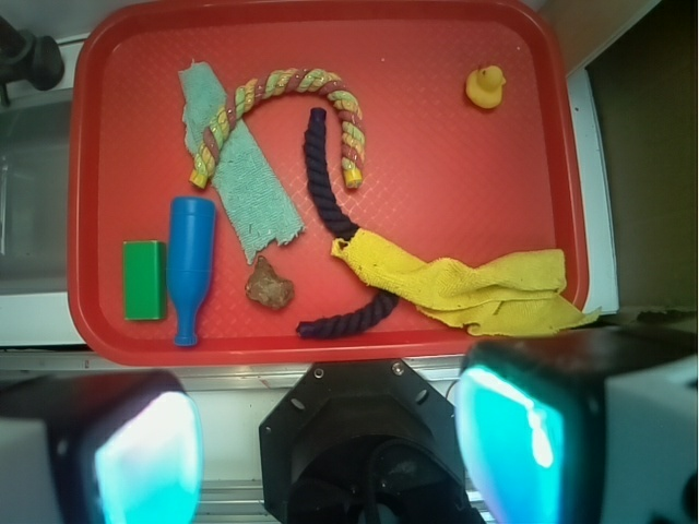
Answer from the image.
The depth of the tray seen at (485, 86) is 29 cm.
The depth at the spot at (440, 130) is 30 cm.
The range from the camera to the spot at (324, 178) is 29 cm.
The image puts the spot at (249, 83) at a depth of 29 cm.
